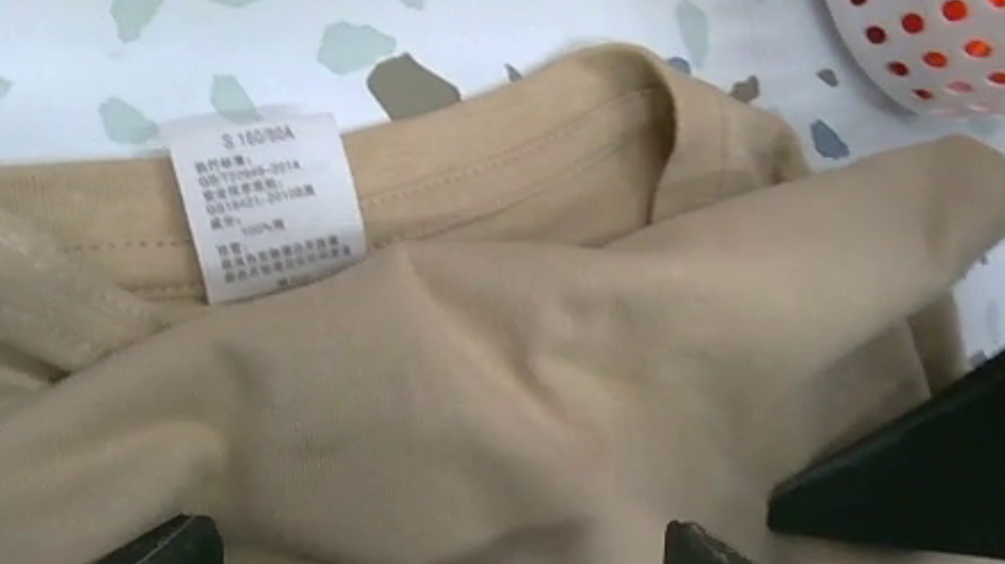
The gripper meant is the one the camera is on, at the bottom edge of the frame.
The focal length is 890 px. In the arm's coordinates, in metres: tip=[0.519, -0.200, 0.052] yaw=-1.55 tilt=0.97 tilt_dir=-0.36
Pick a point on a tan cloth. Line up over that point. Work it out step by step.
Tan cloth: pixel (613, 318)
Where the gripper would land: (412, 533)
Gap right in the picture ≈ 0.038 m
Gap up in the picture ≈ 0.040 m
Picture right, in the arm's axes = (cos(yaw), sin(yaw)) = (cos(-1.55), sin(-1.55)) = (0.021, -1.000)
Picture up, in the arm's axes = (-sin(yaw), cos(yaw)) = (1.000, 0.021)
Move = gap right × picture right + gap up × picture up = 0.038 × (0.021, -1.000) + 0.040 × (1.000, 0.021) = (0.041, -0.037) m
Goal = tip + move = (0.519, -0.200) + (0.041, -0.037) = (0.560, -0.237) m
Distance to move = √(0.041² + (-0.037)²) = 0.055 m
Lined up before moving (within 0.02 m)? 0.055 ≥ 0.02, so no
